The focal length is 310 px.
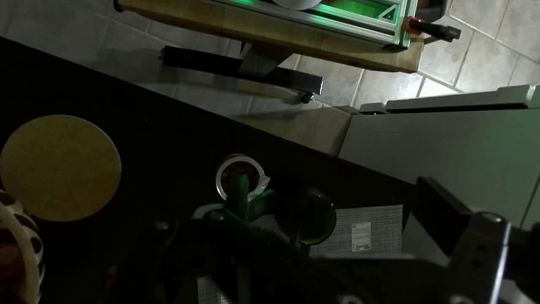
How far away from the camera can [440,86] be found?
1.613m

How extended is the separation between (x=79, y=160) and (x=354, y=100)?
125.0 centimetres

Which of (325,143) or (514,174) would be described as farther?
(325,143)

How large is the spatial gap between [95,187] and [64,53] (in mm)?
960

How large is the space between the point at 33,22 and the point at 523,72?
236.7 centimetres

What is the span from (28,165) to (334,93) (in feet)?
4.058

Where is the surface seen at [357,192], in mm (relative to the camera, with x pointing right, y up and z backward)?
(182, -84, -660)

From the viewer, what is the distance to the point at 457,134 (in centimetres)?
87.1

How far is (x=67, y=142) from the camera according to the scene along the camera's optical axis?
0.535 metres

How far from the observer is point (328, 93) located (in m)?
1.480

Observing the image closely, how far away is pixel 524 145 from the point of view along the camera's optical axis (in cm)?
69.2

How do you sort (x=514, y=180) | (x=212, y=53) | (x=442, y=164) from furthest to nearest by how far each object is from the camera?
(x=212, y=53), (x=442, y=164), (x=514, y=180)

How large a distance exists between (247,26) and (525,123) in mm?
660

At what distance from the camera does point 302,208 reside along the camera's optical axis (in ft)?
1.781

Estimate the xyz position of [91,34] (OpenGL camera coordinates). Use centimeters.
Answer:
(-72.1, 47.6, -124.0)

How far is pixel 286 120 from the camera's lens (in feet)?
4.750

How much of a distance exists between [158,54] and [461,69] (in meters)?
1.510

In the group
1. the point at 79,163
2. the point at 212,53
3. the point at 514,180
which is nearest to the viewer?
the point at 79,163

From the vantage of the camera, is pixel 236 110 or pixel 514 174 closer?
pixel 514 174

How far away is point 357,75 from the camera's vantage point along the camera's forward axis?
1.504 meters

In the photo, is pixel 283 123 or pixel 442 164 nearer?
pixel 442 164

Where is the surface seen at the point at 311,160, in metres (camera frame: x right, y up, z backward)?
(0.080, -0.014, -0.633)

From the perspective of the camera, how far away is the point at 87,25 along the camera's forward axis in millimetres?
1234
